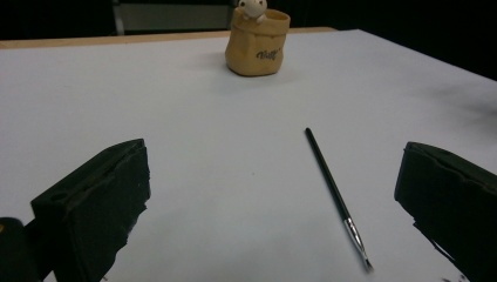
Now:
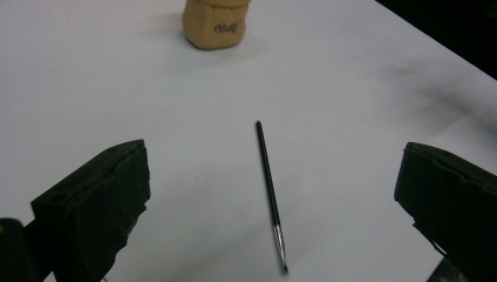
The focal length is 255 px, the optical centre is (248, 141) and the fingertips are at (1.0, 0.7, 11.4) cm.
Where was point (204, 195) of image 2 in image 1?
[261, 190]
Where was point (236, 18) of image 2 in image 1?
[275, 45]
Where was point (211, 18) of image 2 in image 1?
[254, 45]
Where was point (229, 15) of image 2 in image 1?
[269, 43]
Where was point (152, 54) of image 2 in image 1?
[200, 80]
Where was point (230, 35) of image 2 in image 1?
[270, 62]
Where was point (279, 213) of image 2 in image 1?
[346, 207]
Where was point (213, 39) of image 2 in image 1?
[255, 65]
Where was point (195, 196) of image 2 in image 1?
[251, 191]
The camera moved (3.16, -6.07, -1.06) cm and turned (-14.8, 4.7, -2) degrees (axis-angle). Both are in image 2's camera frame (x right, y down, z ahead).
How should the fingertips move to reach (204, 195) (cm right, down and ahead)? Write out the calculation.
Same point in image 1: (261, 190)
Lens distortion: small
Without the rotation = (261, 190) rotated by (14.8, -4.7, 2) degrees = (239, 124)
Shift in y = 124 - 195 = -71 px
Pixels from centre = 124 - 141 = -17 px
Depth = (focal length * move down - pixels from centre * move ahead) / shift = (255 * (-6.07) - (-17) * (-1.06)) / (-71) = (-1547.85 - 18.02) / (-71) = -1565.87 / (-71) = 22.1 cm
Right of the camera = (x - centre x) * depth / focal length = (204 - 248) * 22.1 / 255 = -3.8 cm
Down from the camera = (y - centre y) * depth / focal length = (195 - 141) * 22.1 / 255 = 4.7 cm
From the fingertips = (right, down, depth) - fingertips = (-3.8, 4.7, 22.1) - (1.0, 0.7, 11.4) = (-4.8, 4.0, 10.7) cm
Would the fingertips close on that exact spot? no
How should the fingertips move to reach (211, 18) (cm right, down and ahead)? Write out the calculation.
Same point in image 1: (254, 45)
Lens distortion: small
Without the rotation = (254, 45) rotated by (14.8, -4.7, 2) degrees = (237, -41)
Shift in y = -41 - 18 = -59 px
Pixels from centre = -41 - 141 = -182 px
Depth = (focal length * move down - pixels from centre * move ahead) / shift = (255 * (-6.07) - (-182) * (-1.06)) / (-59) = (-1547.85 - 192.92) / (-59) = -1740.77 / (-59) = 29.5 cm
Right of the camera = (x - centre x) * depth / focal length = (211 - 248) * 29.5 / 255 = -4.3 cm
Down from the camera = (y - centre y) * depth / focal length = (18 - 141) * 29.5 / 255 = -14.2 cm
From the fingertips = (right, down, depth) - fingertips = (-4.3, -14.2, 29.5) - (1.0, 0.7, 11.4) = (-5.3, -14.9, 18.1) cm
Would the fingertips close on that exact spot? no
